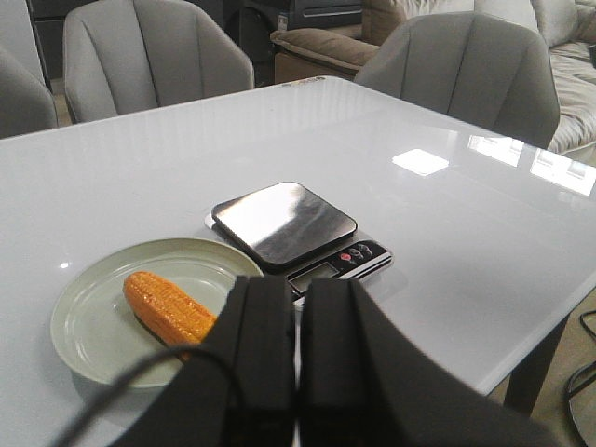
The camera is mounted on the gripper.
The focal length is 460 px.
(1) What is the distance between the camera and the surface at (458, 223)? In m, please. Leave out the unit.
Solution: 0.630
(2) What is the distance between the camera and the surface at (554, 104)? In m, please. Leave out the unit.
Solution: 1.030
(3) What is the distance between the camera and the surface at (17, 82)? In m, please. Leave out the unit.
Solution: 0.962
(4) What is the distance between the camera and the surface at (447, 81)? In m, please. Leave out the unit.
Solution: 1.185
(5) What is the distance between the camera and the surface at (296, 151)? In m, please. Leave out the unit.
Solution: 0.804
